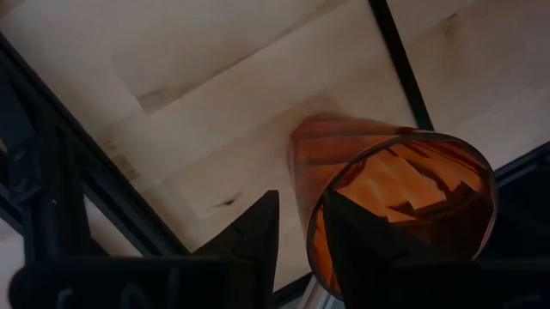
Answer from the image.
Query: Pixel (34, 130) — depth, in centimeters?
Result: Close to 16.2cm.
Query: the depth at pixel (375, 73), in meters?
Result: Looks like 0.232m.
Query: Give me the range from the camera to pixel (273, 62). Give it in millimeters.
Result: The camera is 214mm from pixel (273, 62).
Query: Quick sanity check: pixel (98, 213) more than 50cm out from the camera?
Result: nope
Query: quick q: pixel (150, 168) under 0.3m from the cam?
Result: yep
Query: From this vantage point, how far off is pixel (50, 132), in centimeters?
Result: The camera is 17.0cm from pixel (50, 132).
